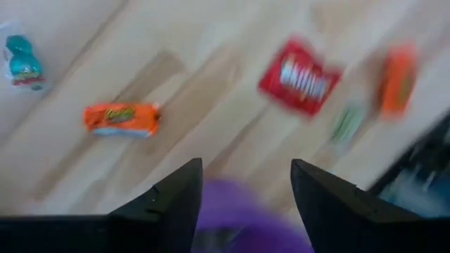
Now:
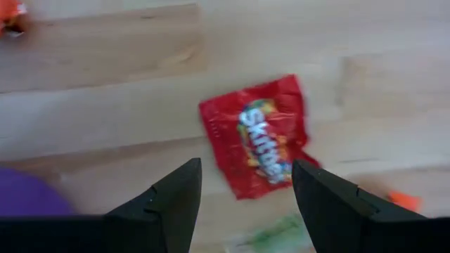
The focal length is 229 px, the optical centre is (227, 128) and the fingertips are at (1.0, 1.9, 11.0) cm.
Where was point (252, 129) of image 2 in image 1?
[292, 77]
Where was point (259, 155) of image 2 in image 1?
[304, 88]
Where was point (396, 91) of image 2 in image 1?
out of view
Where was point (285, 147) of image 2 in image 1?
[312, 72]
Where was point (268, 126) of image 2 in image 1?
[298, 69]
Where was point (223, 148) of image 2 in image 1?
[283, 101]
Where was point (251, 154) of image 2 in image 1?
[299, 92]
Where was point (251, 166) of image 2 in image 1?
[303, 101]
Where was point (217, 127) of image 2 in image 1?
[274, 91]
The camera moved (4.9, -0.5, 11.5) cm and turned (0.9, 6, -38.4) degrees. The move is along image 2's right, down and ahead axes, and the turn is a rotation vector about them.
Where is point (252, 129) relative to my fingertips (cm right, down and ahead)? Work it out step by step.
Same point in image 1: (292, 77)
Lens distortion: small
Corrected for the turn = (292, 77) rotated by (-0.9, -6, 38.4) degrees = (284, 124)
Shift in x = 284 - 252 = 32 px
Pixels from centre = 284 - 227 = 57 px
Depth = (focal length * move right - pixels from centre * move ahead) / shift = (229 * 4.9 - 57 * 11.5) / 32 = (1122.1 - 655.5) / 32 = 466.6 / 32 = 14.6 cm
Right of the camera = (x - centre x) * depth / focal length = (252 - 227) * 14.6 / 229 = 1.6 cm
Down from the camera = (y - centre y) * depth / focal length = (129 - 128) * 14.6 / 229 = 0.1 cm
From the fingertips = (right, down, depth) - fingertips = (1.6, 0.1, 14.6) - (1.0, 1.9, 11.0) = (0.6, -1.8, 3.6) cm
Between the fingers? no
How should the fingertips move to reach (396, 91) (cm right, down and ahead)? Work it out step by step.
Same point in image 1: out of view, so can't triangulate
Depth by eye ≈ 16.3 cm
Right of the camera ≈ 12.2 cm
Down from the camera ≈ -2.7 cm
From the fingertips = (right, down, depth) - fingertips = (12.2, -2.7, 16.3) - (1.0, 1.9, 11.0) = (11.2, -4.6, 5.3) cm
Between the fingers? no
